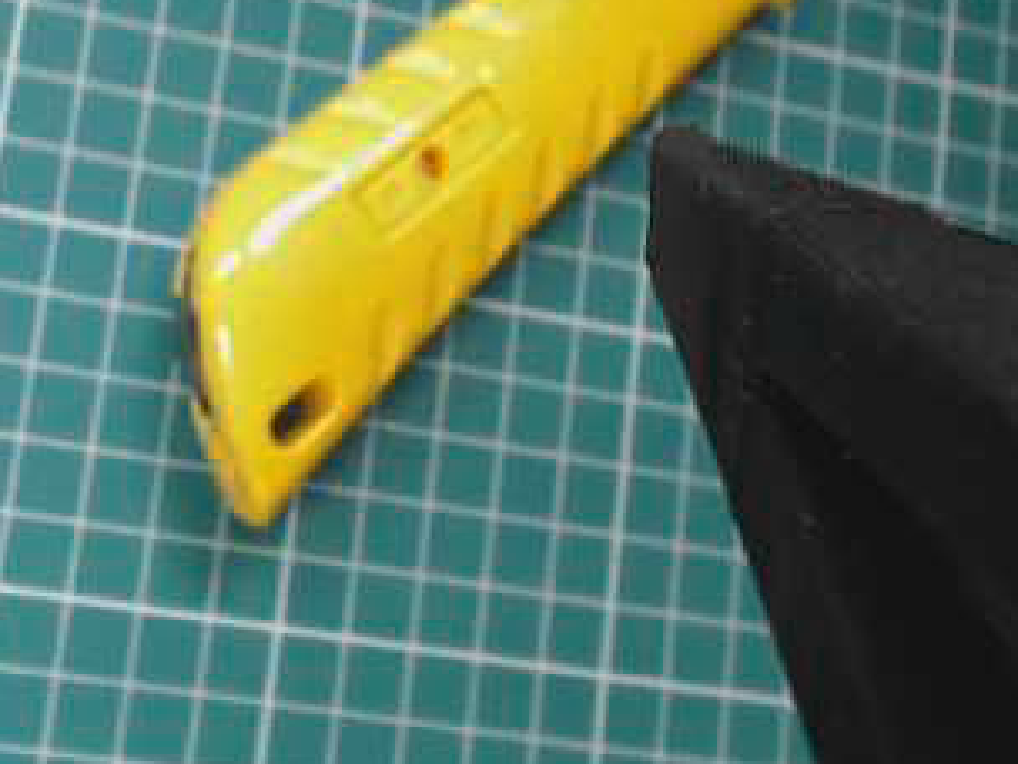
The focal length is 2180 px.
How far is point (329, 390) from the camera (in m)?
0.282
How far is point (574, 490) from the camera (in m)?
0.310
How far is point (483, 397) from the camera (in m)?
0.308
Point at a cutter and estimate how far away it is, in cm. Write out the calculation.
Pixel: (507, 135)
Endpoints: (406, 42), (565, 200)
Apparent size = √((565 − 406)² + (200 − 42)²) = 224 px
True size ≈ 3.1 cm
Distance = focal length × true size ÷ apparent size = 2180 × 3.1 ÷ 224 = 30.2 cm
